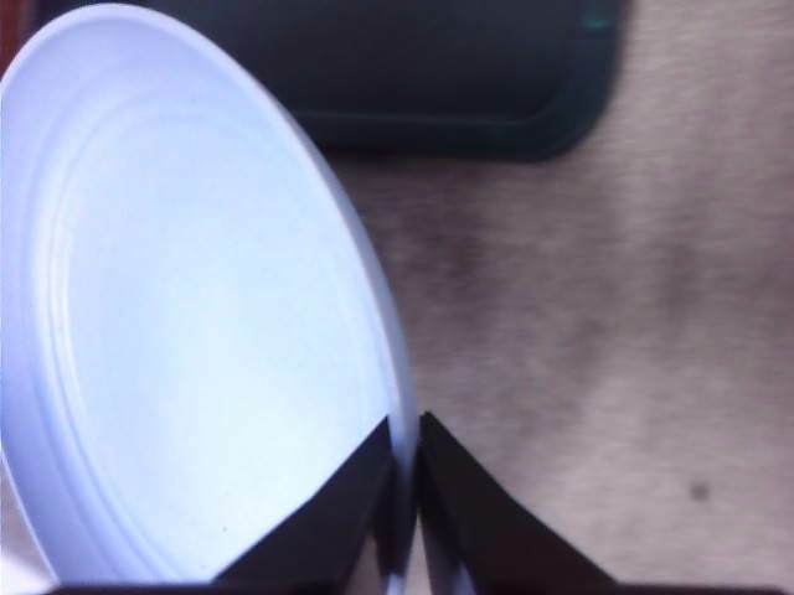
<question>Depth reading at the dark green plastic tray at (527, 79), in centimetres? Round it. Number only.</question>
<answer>17</answer>
